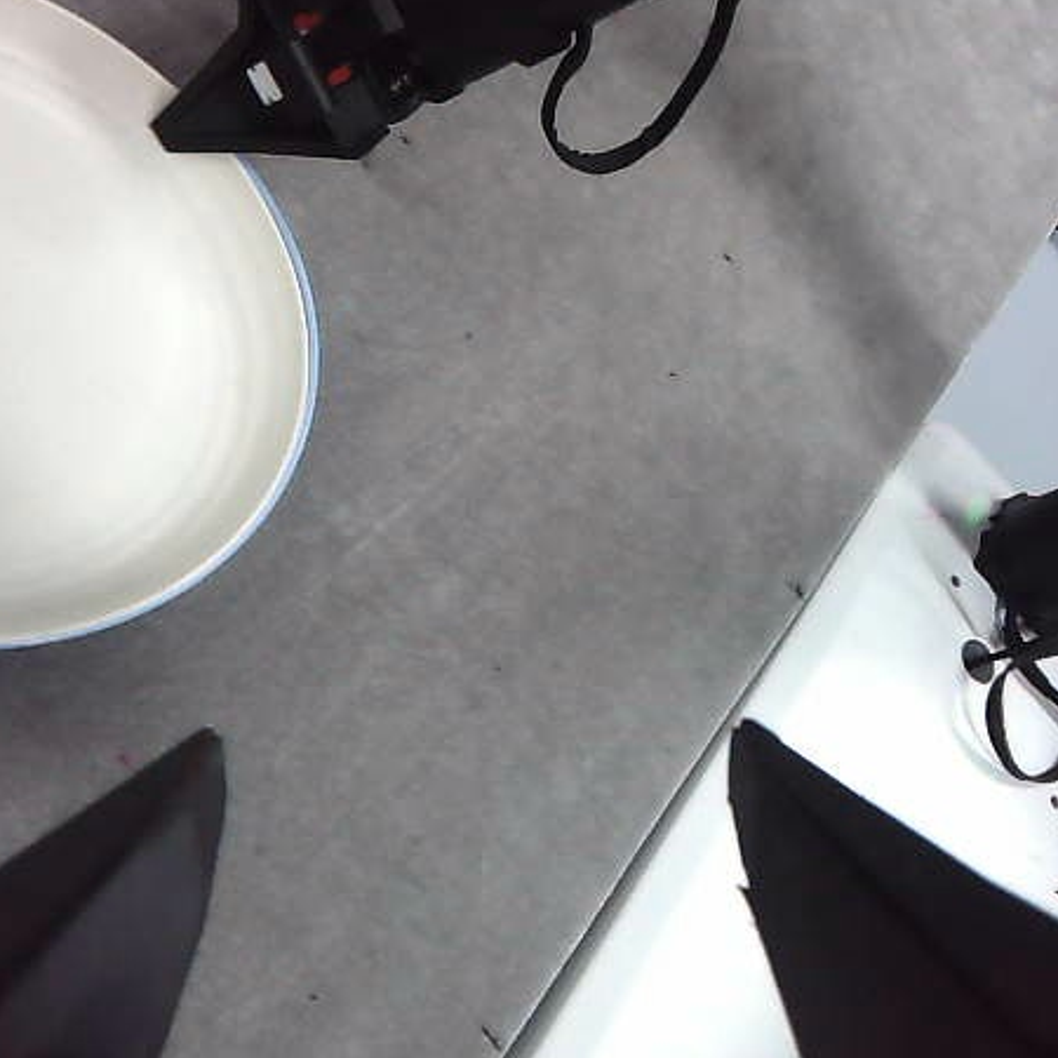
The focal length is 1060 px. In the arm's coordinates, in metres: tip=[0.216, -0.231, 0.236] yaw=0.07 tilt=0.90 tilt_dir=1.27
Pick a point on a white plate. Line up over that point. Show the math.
White plate: at (17, 332)
Going straight down, the gripper lands at: (169, 918)
Offset right in the picture ~ -0.068 m
Offset up in the picture ~ 0.151 m
Picture right, in the arm's axes = (cos(yaw), sin(yaw)) = (cos(0.07), sin(0.07)) = (0.998, 0.070)
Picture up, in the arm's axes = (-sin(yaw), cos(yaw)) = (-0.070, 0.998)
Move = offset right * picture right + offset up * picture up = -0.068 * (0.998, 0.070) + 0.151 * (-0.070, 0.998) = (-0.078, 0.146) m
New position = tip + move = (0.216, -0.231) + (-0.078, 0.146) = (0.138, -0.085) m
Distance to move = sqrt((-0.078)**2 + 0.146**2) = 0.166 m
Lined up before moving (within 0.02 m)? 0.166 >= 0.02, so no
